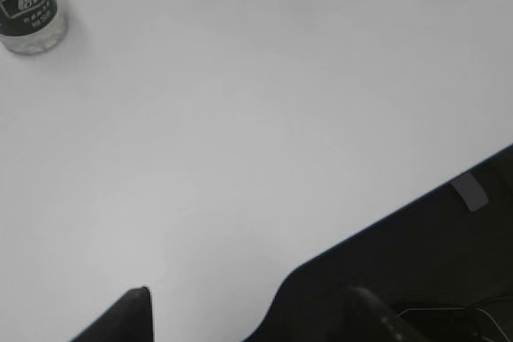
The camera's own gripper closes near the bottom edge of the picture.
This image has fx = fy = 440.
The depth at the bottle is 36 centimeters.
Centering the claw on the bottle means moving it 17 centimeters left and 8 centimeters up.
